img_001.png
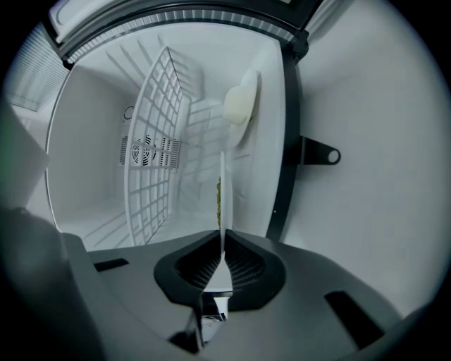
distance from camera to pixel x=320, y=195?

About 9.1 centimetres.

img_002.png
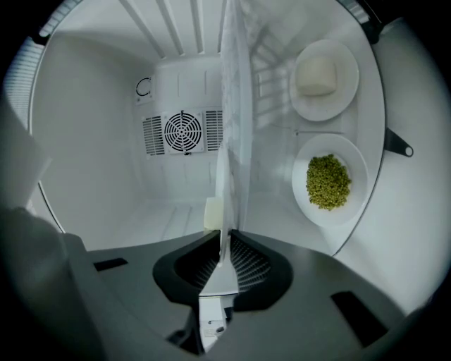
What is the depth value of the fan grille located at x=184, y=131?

About 20.5 centimetres.

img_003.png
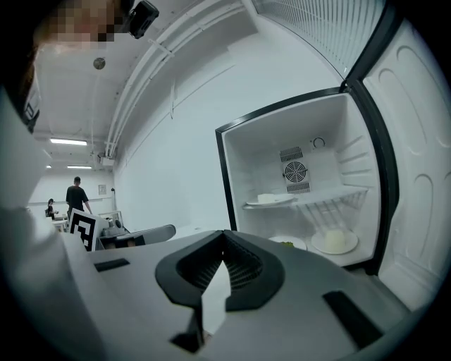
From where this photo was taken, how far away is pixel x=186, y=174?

About 96.7 centimetres.

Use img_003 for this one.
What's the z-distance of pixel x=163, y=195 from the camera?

About 120.7 centimetres.

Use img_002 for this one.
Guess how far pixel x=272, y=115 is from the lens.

About 22.1 centimetres.

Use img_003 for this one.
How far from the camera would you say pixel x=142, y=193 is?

About 164.3 centimetres.

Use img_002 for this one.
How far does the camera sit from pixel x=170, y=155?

About 22.6 centimetres.

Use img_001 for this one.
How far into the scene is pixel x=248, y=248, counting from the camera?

About 6.9 centimetres.

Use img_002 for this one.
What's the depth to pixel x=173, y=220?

About 20.7 centimetres.

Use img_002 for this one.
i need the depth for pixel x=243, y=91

About 6.9 centimetres.

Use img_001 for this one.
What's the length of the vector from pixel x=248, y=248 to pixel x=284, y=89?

About 15.7 centimetres.

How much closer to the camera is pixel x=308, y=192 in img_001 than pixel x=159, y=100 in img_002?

7.3 centimetres.

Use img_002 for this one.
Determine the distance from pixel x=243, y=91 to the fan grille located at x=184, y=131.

About 17.2 centimetres.

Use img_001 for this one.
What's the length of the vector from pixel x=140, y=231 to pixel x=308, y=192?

About 25.6 centimetres.

